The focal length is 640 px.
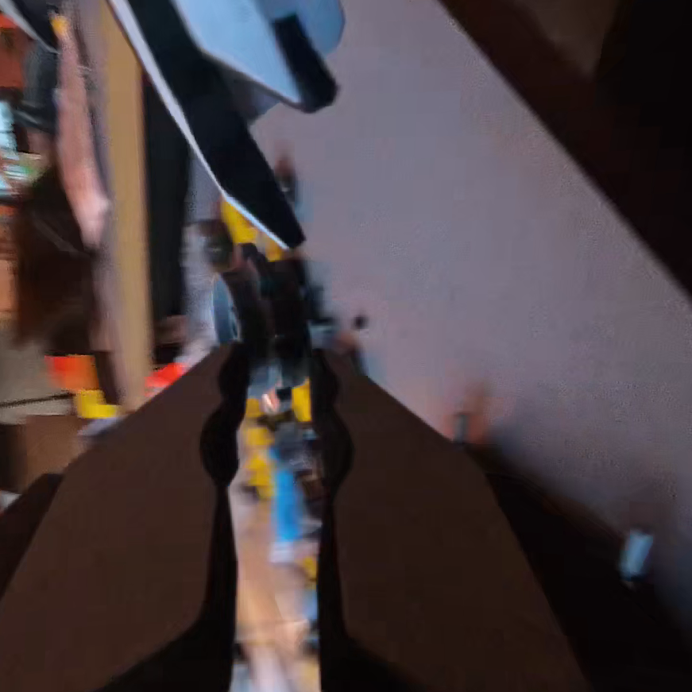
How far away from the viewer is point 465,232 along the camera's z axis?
0.828 ft

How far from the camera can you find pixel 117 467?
0.300 feet

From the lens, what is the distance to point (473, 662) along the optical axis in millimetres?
67

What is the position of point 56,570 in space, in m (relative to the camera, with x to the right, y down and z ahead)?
(-0.036, 0.028, 0.073)

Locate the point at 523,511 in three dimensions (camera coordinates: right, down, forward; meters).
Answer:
(0.024, 0.023, 0.090)

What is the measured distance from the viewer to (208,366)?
0.12 metres

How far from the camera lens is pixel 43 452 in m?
2.06

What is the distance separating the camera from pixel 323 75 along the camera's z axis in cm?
12.4

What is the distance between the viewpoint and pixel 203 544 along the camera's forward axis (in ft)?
0.26

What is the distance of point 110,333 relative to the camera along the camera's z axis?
0.96 metres

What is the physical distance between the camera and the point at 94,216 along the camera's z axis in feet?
2.34

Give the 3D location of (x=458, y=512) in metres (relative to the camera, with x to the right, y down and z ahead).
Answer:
(0.015, 0.023, 0.088)
